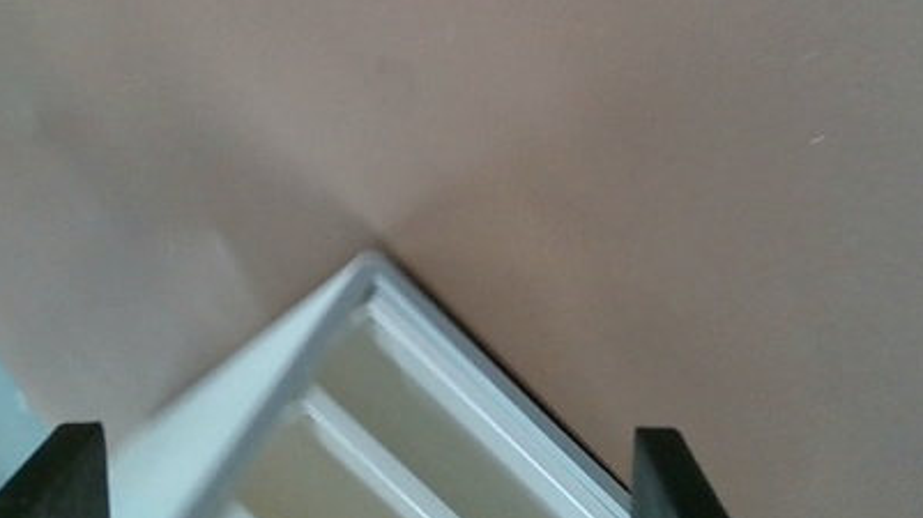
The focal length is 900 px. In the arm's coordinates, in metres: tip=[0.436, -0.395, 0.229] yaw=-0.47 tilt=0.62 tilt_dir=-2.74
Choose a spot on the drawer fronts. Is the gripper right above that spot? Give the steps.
Drawer fronts: pixel (376, 500)
Where the gripper would land: (651, 5)
Offset right in the picture ~ -0.087 m
Offset up in the picture ~ -0.237 m
Picture right, in the arm's axes = (cos(yaw), sin(yaw)) = (cos(-0.47), sin(-0.47)) = (0.892, -0.453)
Picture up, in the arm's axes = (-sin(yaw), cos(yaw)) = (0.453, 0.892)
Move = offset right * picture right + offset up * picture up = -0.087 * (0.892, -0.453) + (-0.237) * (0.453, 0.892) = (-0.185, -0.172) m
Goal = tip + move = (0.436, -0.395) + (-0.185, -0.172) = (0.251, -0.567) m
Length of the move = sqrt((-0.185)**2 + (-0.172)**2) = 0.253 m
Lined up (within 0.02 m)? 0.253 >= 0.02, so no
